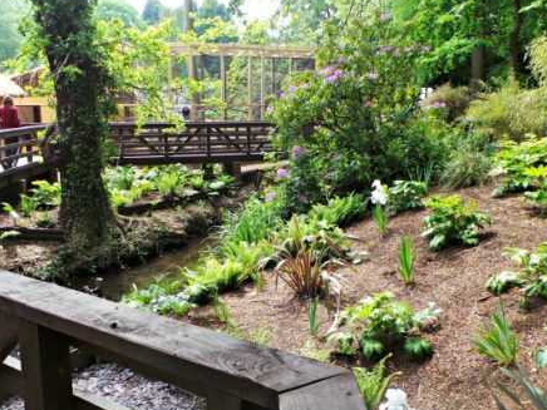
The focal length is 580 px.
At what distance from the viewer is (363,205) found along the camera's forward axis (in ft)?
26.8

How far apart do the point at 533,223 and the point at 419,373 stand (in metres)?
2.55

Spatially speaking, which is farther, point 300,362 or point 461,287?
point 461,287

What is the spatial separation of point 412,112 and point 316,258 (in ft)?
15.4

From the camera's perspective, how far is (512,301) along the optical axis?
437 cm

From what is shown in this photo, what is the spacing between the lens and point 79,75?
33.1 ft

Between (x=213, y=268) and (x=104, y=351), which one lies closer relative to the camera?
(x=104, y=351)

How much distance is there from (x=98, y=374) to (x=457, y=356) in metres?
3.90

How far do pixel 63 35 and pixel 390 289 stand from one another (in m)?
7.51

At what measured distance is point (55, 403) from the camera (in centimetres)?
158

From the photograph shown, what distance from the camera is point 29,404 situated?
1.60m

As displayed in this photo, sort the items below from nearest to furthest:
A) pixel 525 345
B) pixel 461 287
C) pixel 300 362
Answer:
pixel 300 362
pixel 525 345
pixel 461 287

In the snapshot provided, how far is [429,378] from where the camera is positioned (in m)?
3.84

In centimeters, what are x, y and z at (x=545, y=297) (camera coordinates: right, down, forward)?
(194, 66, 419)

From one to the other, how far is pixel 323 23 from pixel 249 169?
9.43m

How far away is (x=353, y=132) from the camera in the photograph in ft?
30.4

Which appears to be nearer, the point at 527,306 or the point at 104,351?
the point at 104,351

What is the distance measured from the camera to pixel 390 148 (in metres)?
8.82

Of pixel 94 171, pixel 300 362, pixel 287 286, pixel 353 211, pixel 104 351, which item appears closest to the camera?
pixel 300 362

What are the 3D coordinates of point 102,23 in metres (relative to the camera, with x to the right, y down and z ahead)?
(-3.02, -3.21, 10.23)

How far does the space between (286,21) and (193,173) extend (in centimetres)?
1082

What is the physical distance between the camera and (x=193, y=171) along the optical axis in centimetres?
1683

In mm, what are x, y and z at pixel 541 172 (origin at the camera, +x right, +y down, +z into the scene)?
(2822, -344, 6167)
